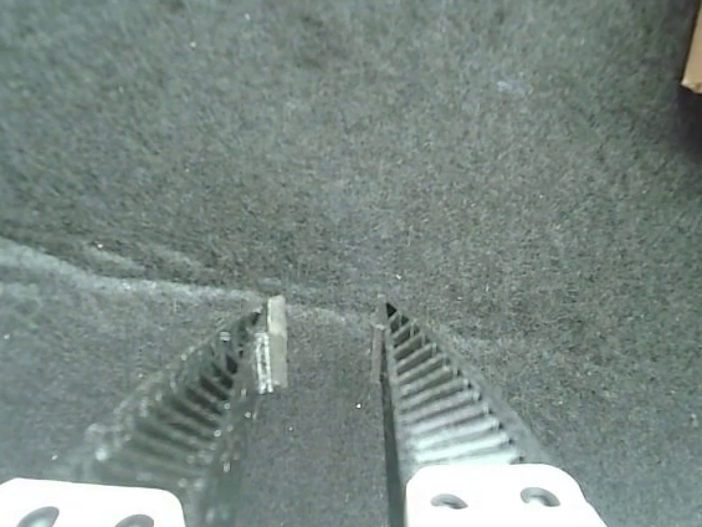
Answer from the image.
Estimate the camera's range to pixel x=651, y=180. 13.7 centimeters
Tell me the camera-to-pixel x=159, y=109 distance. 11.5 centimeters
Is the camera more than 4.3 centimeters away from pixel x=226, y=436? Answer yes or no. yes
